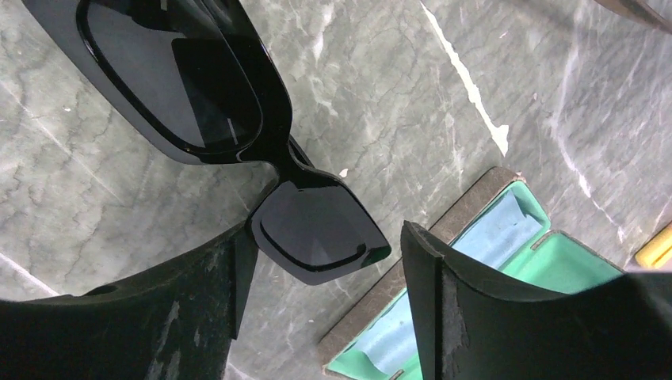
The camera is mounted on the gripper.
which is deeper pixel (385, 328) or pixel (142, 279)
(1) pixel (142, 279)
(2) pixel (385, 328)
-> 2
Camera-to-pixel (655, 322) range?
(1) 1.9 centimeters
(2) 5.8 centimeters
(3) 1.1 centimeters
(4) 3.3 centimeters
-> 4
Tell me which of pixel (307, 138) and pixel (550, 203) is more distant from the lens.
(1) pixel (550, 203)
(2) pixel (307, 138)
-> 1
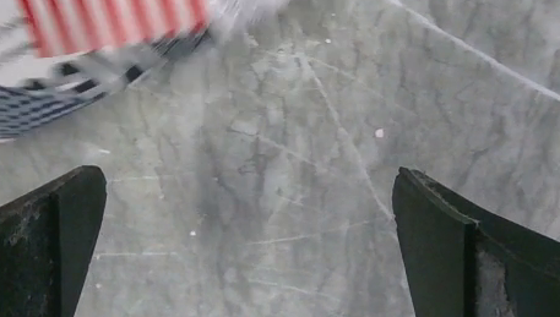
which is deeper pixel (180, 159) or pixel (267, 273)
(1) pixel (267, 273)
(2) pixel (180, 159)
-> 1
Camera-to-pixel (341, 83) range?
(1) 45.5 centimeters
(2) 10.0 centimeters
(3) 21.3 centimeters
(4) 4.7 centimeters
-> 3
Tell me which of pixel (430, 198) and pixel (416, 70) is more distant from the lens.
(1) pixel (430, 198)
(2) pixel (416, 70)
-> 2
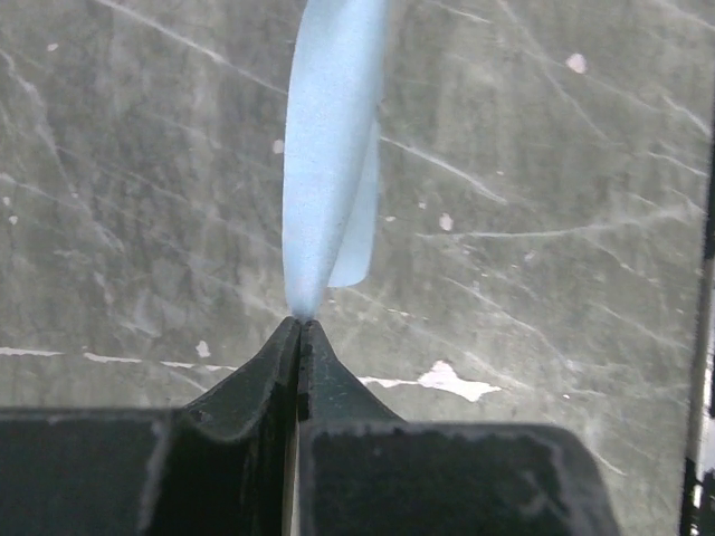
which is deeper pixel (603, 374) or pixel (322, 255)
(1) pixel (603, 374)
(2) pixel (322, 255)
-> 1
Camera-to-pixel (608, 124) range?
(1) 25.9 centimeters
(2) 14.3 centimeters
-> 1
